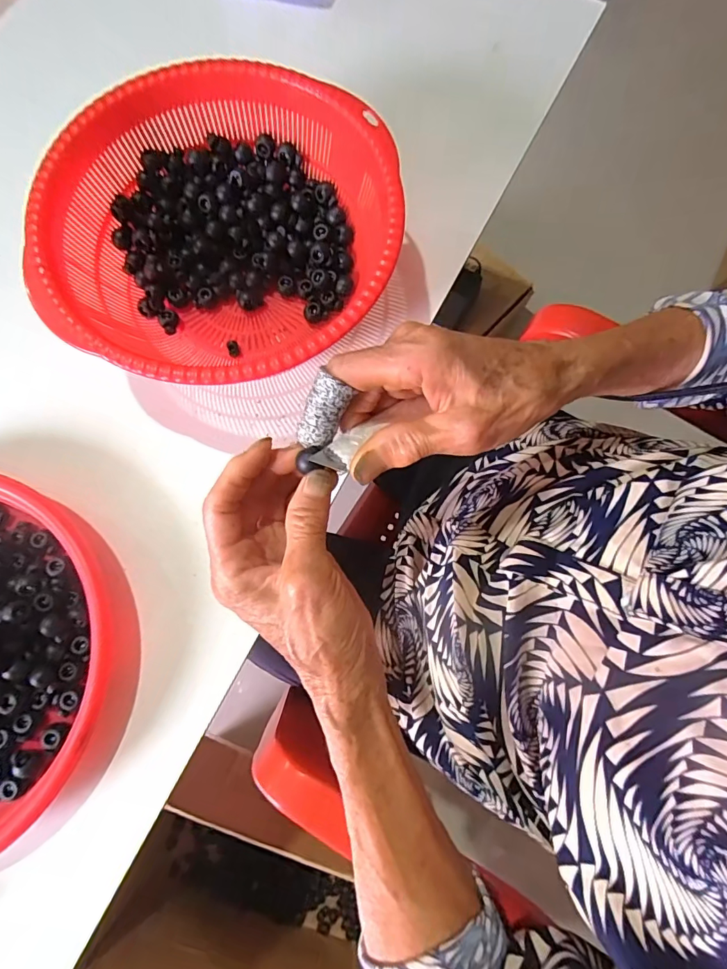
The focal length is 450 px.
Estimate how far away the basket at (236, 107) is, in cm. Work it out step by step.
Edge pixels: (24, 221), (405, 221)
True span ≈ 27.6 cm
Apparent span = 405 − 24 = 381 px
Distance from the camera = focal length × true span ÷ apparent span = 450 × 27.6 ÷ 381 = 32.6 cm
